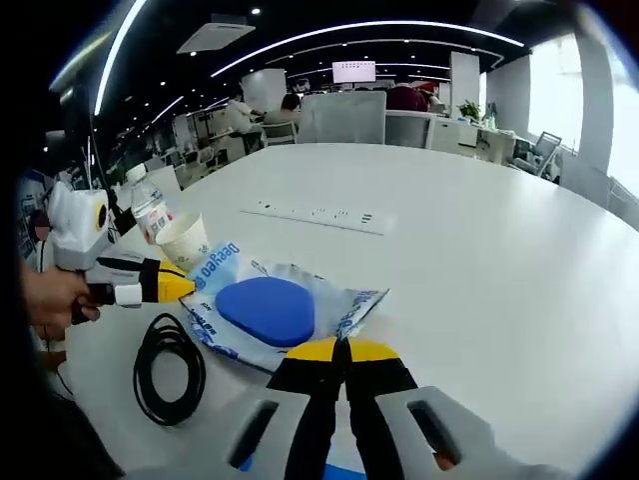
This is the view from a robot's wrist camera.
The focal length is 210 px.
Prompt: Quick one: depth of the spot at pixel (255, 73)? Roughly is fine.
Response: 362 cm

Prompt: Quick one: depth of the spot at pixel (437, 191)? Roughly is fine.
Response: 42 cm

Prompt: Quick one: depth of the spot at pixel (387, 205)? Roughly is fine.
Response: 38 cm

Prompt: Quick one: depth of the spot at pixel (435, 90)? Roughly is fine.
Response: 383 cm

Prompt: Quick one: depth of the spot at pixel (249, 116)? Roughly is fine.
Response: 276 cm

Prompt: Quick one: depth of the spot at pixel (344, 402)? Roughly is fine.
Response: 13 cm

